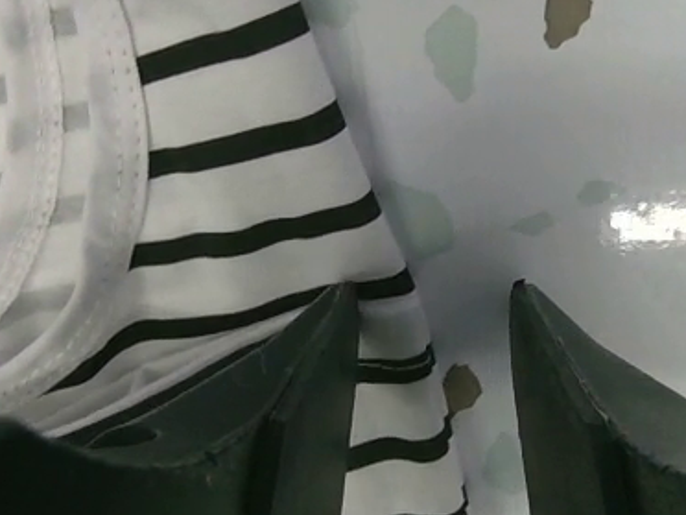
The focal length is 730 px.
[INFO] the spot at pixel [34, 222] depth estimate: 161 millimeters
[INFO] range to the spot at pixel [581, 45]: 126 millimeters
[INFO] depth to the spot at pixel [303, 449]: 88 millimeters
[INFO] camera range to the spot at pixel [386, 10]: 131 millimeters
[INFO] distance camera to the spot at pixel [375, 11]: 132 millimeters
